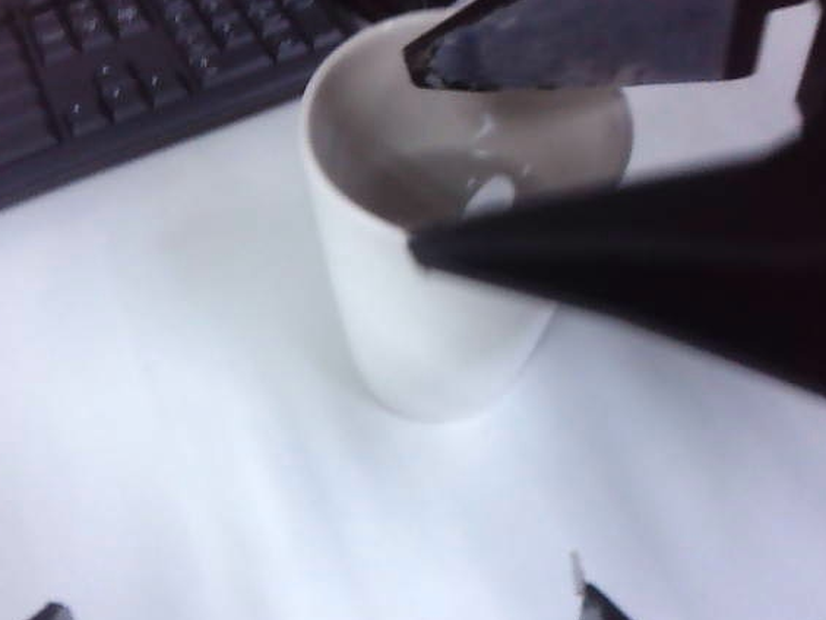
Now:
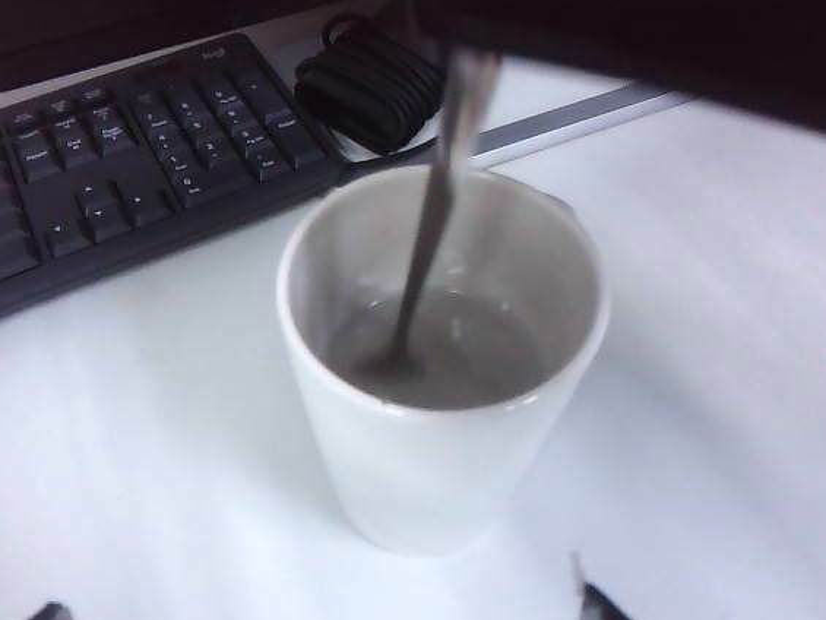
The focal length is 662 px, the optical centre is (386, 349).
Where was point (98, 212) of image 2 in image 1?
[116, 93]
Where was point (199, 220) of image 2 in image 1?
[217, 101]
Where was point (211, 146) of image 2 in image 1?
[228, 27]
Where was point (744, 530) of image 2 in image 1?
[758, 407]
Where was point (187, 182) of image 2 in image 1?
[205, 62]
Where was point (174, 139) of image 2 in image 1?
[190, 19]
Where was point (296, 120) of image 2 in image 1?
[313, 1]
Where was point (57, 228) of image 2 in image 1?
[76, 109]
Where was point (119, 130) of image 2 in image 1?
[134, 11]
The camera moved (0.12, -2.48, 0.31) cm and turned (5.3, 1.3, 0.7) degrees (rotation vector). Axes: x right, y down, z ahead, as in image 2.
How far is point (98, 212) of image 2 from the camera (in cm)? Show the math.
Same point in image 1: (116, 93)
Lens distortion: small
Corrected for the turn = (116, 93) rotated by (-5.3, -1.3, -0.7) degrees = (104, 162)
Shift in y = 162 - 212 = -50 px
Pixels from centre = 162 - 349 = -187 px
Depth = (focal length * move down - pixels from centre * move ahead) / shift = (662 * (-2.48) - (-187) * 0.31) / (-50) = (-1641.76 - (-57.97)) / (-50) = -1583.79 / (-50) = 31.7 cm
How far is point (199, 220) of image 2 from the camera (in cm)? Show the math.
Same point in image 1: (217, 101)
Lens distortion: small
Corrected for the turn = (217, 101) rotated by (-5.3, -1.3, -0.7) degrees = (204, 170)
Shift in y = 170 - 220 = -50 px
Pixels from centre = 170 - 349 = -179 px
Depth = (focal length * move down - pixels from centre * move ahead) / shift = (662 * (-2.48) - (-179) * 0.31) / (-50) = (-1641.76 - (-55.49)) / (-50) = -1586.27 / (-50) = 31.7 cm
